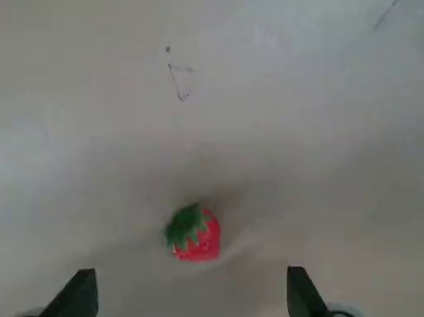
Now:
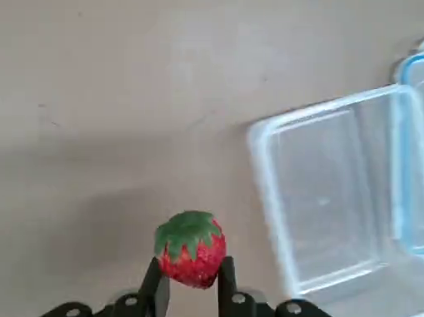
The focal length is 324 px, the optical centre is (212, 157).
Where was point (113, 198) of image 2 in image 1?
[309, 155]
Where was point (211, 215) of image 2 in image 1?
moved
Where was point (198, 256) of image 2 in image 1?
moved
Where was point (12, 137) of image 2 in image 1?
[150, 106]
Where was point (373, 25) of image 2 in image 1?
out of view
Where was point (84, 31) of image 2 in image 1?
out of view
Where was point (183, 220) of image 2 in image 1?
moved
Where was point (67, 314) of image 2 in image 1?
on the gripper
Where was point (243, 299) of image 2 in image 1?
on the gripper
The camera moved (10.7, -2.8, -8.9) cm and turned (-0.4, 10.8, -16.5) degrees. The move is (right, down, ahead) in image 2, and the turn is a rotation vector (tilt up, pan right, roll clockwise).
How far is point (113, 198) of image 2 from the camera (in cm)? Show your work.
Match in image 1: (309, 155)
Lens distortion: small
Without the rotation = (309, 155) rotated by (0.4, -10.8, 16.5) degrees = (243, 171)
Parallax in x = 243 - 113 = 130 px
Pixels from centre = 243 - 212 = 31 px
Depth = (focal length * move right - pixels from centre * move ahead) / parallax = (324 * 10.7 - 31 * (-8.9)) / 130 = (3466.8 - (-275.9)) / 130 = 3742.7 / 130 = 28.8 cm
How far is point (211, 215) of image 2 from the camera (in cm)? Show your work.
Match in image 1: it moved, so can't triangulate
Depth ~ 15.4 cm
